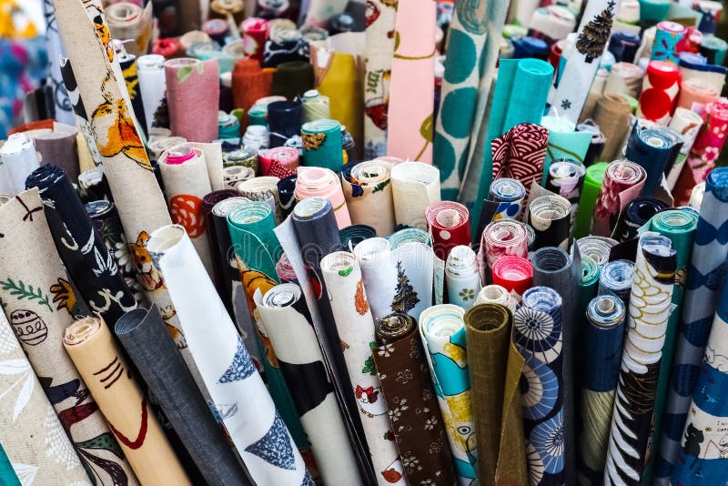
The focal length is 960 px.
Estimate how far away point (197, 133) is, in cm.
135.3
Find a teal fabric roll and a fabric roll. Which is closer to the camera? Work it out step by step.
Teal fabric roll: at (512, 110), depth ~ 126.8 cm
Fabric roll: at (262, 278), depth ~ 109.5 cm
Compare the depths: 109.5 < 126.8
Closer to the camera: fabric roll
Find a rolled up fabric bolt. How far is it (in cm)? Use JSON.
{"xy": [599, 381], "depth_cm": 102.4}
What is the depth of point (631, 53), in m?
1.632
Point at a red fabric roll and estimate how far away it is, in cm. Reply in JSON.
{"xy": [448, 227], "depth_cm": 109.5}
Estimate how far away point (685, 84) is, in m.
1.420
